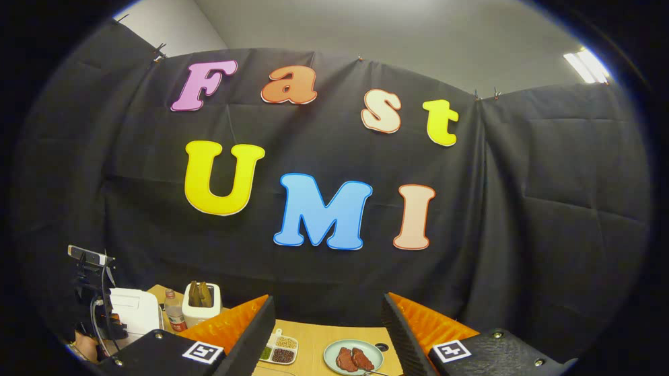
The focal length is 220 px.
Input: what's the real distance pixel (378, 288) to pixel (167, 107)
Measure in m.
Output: I'd say 1.281m.
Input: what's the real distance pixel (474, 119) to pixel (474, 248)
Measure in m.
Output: I'd say 0.768m.
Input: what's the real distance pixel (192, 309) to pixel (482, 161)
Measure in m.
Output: I'd say 1.359m.
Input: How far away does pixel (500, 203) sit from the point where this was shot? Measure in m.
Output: The camera is 0.750m from pixel (500, 203).
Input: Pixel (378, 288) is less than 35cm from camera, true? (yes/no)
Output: no
